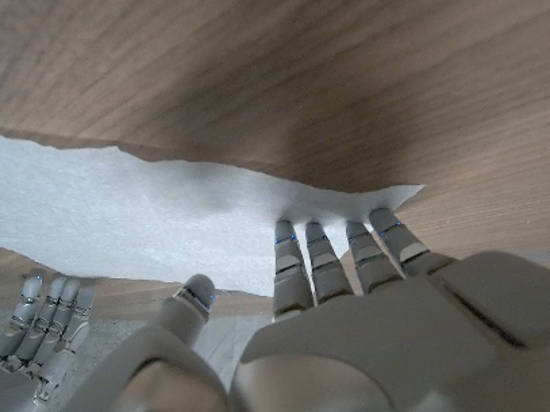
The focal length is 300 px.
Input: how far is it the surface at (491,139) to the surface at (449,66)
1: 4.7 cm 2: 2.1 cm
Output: 1
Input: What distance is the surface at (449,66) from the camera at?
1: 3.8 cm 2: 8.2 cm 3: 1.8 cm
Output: 2
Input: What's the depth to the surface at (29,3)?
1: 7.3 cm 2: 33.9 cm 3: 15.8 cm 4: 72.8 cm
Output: 1
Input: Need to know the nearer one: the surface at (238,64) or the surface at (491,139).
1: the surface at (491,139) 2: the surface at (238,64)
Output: 2
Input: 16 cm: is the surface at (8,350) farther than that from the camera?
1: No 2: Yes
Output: 2
